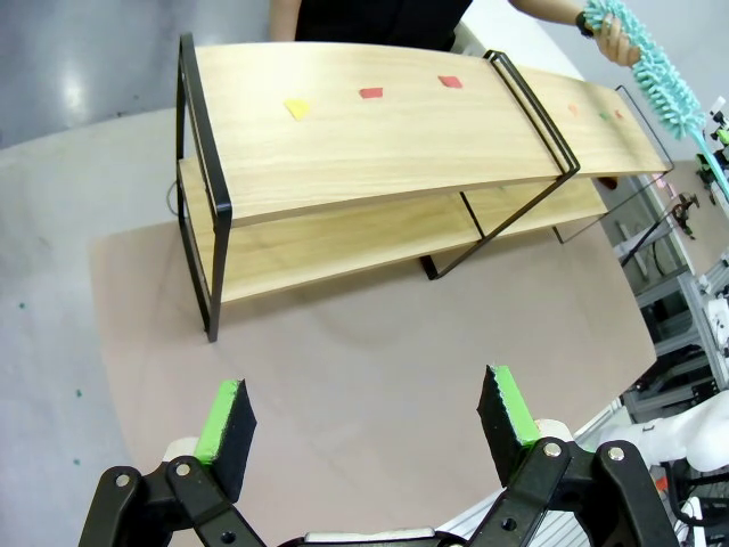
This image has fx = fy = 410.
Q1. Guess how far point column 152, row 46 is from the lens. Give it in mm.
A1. about 1644mm

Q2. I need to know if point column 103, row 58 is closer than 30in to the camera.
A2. no

